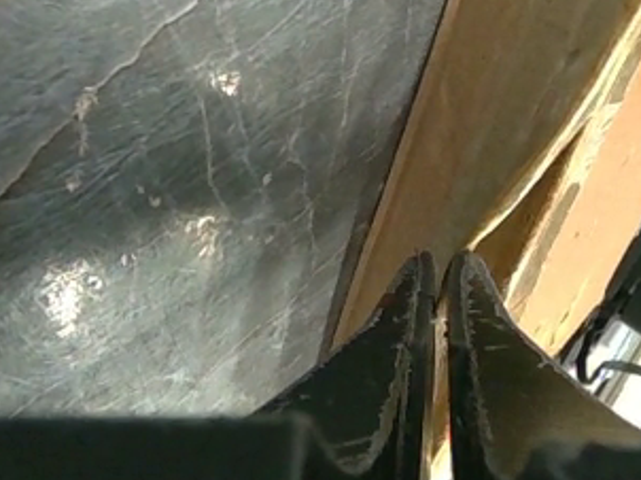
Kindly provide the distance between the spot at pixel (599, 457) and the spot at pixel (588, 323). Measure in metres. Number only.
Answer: 0.580
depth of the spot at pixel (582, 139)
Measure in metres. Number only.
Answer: 0.134
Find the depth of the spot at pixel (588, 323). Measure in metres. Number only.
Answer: 0.581
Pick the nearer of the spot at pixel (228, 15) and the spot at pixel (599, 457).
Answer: spot at pixel (599, 457)
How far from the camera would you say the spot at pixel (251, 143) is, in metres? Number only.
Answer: 0.118
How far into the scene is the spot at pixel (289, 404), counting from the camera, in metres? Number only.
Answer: 0.085
